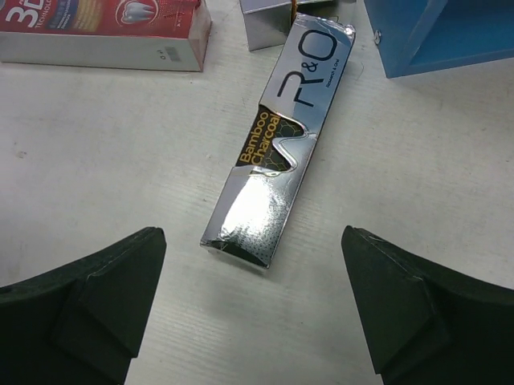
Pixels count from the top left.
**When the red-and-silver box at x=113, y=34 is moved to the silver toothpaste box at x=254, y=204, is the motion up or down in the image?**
down

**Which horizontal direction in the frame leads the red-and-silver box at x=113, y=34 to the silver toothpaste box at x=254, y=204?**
right

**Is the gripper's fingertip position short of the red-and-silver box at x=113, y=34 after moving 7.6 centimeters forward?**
Yep

